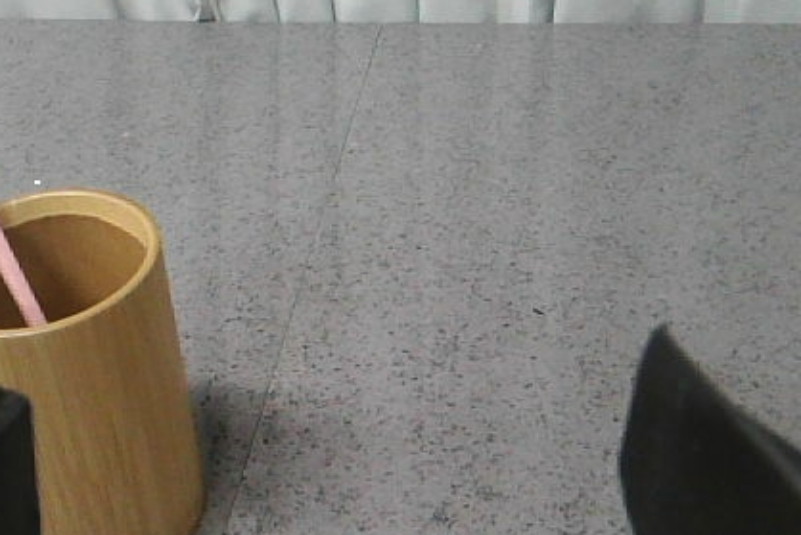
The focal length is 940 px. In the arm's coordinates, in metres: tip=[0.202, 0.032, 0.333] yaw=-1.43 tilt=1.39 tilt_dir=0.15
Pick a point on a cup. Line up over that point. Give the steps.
Cup: pixel (100, 372)
Going straight down, the gripper lands: below the picture
Offset right in the picture ≈ -0.082 m
Offset up in the picture ≈ 0.148 m
Picture right, in the arm's axes = (cos(yaw), sin(yaw)) = (cos(-1.43), sin(-1.43)) = (0.140, -0.990)
Picture up, in the arm's axes = (-sin(yaw), cos(yaw)) = (0.990, 0.140)
Move = offset right * picture right + offset up * picture up = -0.082 * (0.140, -0.990) + 0.148 * (0.990, 0.140) = (0.135, 0.102) m
Goal = tip + move = (0.202, 0.032) + (0.135, 0.102) = (0.337, 0.134) m
Distance to move = sqrt(0.135^2 + 0.102^2) = 0.169 m
Lined up already (within 0.02 m)? 0.169 >= 0.02, so no
